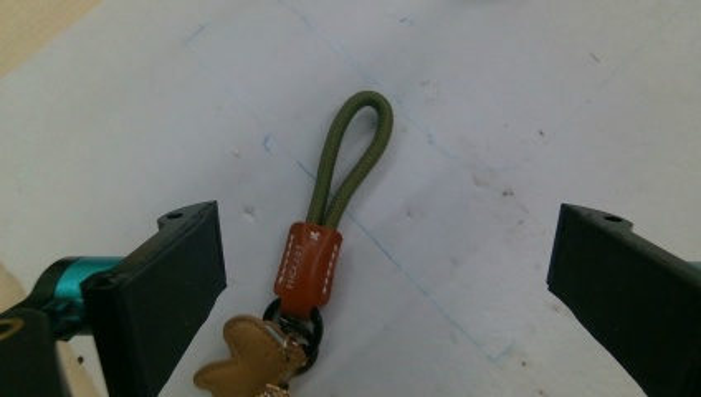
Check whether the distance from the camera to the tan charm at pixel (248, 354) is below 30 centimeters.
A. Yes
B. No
A. Yes

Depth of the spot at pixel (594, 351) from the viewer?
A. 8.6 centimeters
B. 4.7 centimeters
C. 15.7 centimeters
C. 15.7 centimeters

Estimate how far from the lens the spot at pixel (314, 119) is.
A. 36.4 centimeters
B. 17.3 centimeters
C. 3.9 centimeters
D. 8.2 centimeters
B. 17.3 centimeters

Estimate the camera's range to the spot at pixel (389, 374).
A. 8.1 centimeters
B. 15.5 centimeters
B. 15.5 centimeters

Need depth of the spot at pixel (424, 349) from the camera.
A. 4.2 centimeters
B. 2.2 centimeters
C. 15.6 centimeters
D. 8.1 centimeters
C. 15.6 centimeters

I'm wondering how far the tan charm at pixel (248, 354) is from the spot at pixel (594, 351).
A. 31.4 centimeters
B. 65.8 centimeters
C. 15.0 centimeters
C. 15.0 centimeters

